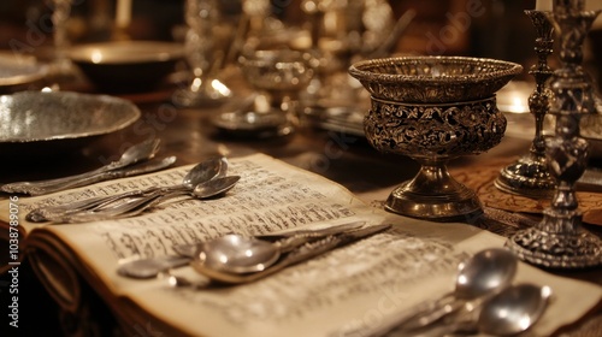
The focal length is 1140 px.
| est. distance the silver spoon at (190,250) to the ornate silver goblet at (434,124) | 20.9 cm |
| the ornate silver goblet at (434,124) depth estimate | 84.0 cm |
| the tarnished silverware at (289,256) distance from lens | 75.6 cm |
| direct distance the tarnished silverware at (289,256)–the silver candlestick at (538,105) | 30.6 cm |
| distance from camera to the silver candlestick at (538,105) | 95.3 cm |
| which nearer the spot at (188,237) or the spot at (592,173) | the spot at (188,237) |
